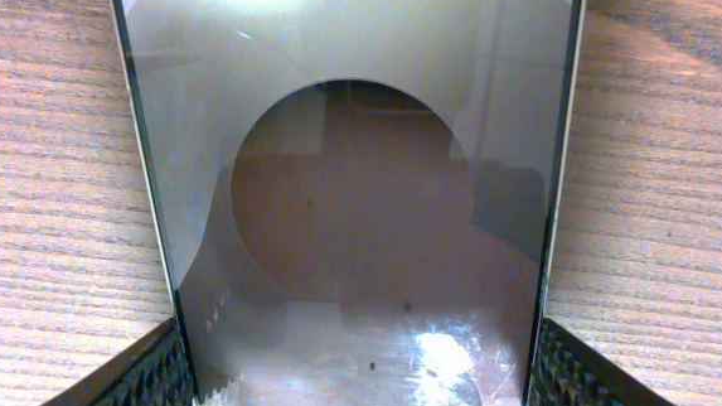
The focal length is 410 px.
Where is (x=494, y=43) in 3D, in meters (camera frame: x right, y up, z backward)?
(0.022, 0.026, -0.067)

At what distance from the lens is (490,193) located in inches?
2.99

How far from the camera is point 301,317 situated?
0.280 feet

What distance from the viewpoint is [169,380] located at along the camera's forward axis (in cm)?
8.1

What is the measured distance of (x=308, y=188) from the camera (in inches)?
3.01

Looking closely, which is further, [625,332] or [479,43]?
[625,332]

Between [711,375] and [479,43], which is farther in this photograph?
[711,375]

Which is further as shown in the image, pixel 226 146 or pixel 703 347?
pixel 703 347

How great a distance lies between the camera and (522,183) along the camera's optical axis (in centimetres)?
7.5

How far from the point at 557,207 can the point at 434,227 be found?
29 millimetres

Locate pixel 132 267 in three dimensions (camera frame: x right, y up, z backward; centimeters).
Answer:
(-5.1, -1.5, -9.3)

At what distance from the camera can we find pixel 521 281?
0.082 metres

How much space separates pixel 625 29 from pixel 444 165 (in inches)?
1.71

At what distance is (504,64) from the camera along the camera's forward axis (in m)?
0.068

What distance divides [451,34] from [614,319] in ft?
0.254

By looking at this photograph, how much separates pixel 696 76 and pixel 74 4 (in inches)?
4.69

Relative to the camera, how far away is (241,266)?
0.082m

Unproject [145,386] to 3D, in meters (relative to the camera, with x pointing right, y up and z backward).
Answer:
(-0.038, -0.032, -0.073)

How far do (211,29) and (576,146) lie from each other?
2.86 inches

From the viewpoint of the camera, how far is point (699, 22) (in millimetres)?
74
